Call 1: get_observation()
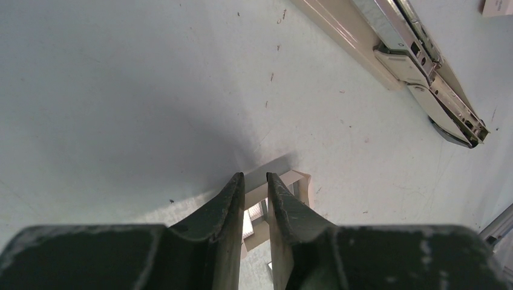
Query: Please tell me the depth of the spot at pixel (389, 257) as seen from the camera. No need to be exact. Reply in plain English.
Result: The spot at pixel (389, 257) is at a depth of 0.03 m.
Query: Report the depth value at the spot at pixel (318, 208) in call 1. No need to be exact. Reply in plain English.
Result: The distance between the camera and the spot at pixel (318, 208) in call 1 comes out to 0.20 m.
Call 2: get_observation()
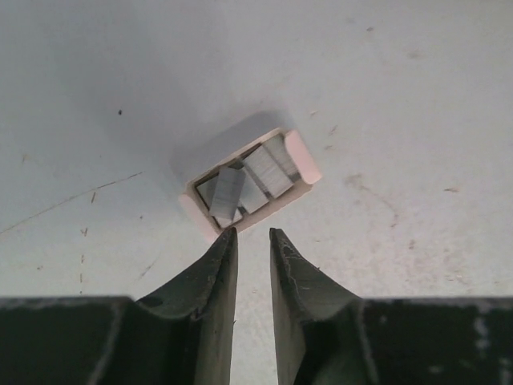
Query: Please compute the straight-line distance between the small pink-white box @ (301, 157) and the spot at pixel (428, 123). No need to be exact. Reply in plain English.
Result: The estimated distance from the spot at pixel (428, 123) to the small pink-white box @ (301, 157) is 0.07 m.
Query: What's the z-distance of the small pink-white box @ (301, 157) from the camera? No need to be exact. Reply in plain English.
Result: As far as I can tell, the small pink-white box @ (301, 157) is 0.17 m from the camera.
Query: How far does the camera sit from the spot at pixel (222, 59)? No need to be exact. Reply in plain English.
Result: The depth at the spot at pixel (222, 59) is 0.17 m.
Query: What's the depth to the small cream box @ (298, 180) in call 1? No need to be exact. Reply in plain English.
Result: In camera coordinates, the small cream box @ (298, 180) in call 1 has a depth of 0.17 m.
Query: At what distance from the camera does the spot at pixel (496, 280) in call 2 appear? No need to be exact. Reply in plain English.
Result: The camera is separated from the spot at pixel (496, 280) in call 2 by 0.21 m.
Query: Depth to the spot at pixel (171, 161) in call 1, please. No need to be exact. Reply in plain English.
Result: The distance between the lens and the spot at pixel (171, 161) in call 1 is 0.13 m.
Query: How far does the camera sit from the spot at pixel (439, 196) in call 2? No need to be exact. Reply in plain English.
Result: As far as I can tell, the spot at pixel (439, 196) in call 2 is 0.19 m from the camera.
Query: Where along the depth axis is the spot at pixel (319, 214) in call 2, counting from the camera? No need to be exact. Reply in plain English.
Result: The distance from the camera to the spot at pixel (319, 214) in call 2 is 0.19 m.
